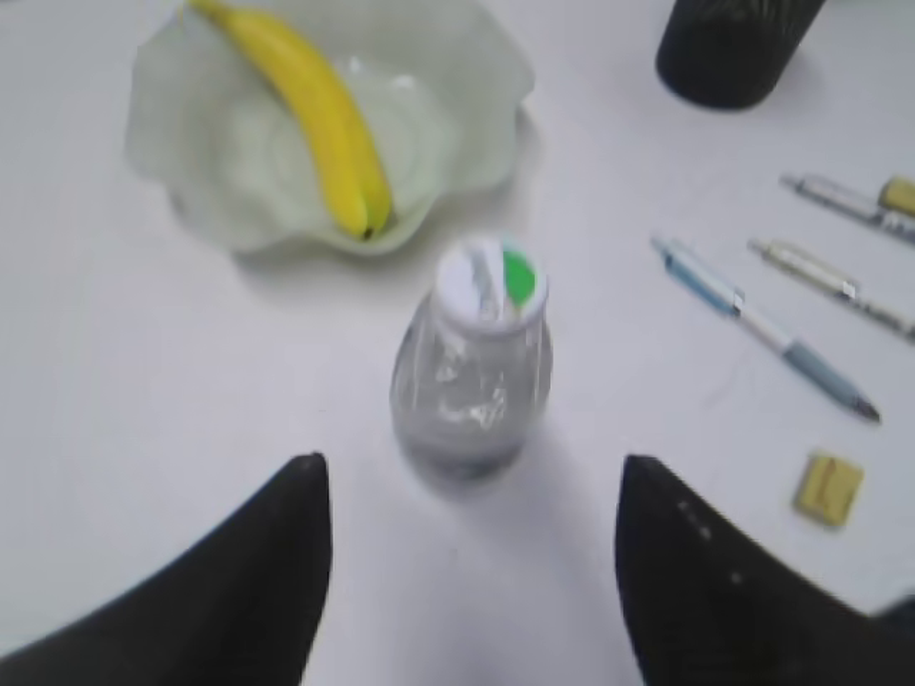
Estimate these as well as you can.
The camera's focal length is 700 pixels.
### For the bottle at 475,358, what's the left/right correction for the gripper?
Best guess: 0.2 cm right.

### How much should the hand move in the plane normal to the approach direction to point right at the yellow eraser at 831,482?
In the end effector's frame, pointing the fingers straight at the yellow eraser at 831,482 calls for a shift of 16.8 cm right and 11.2 cm down.

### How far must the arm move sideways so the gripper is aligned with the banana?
From here, 8.9 cm left.

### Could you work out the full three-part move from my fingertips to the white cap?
It's 0.6 cm right, 1.6 cm up and 7.6 cm forward.

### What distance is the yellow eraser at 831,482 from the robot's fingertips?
About 27.0 cm from the yellow eraser at 831,482.

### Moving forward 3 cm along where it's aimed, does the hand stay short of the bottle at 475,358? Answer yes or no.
yes

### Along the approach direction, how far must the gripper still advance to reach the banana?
30.9 cm ahead.

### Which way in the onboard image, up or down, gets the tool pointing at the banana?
Shift up.

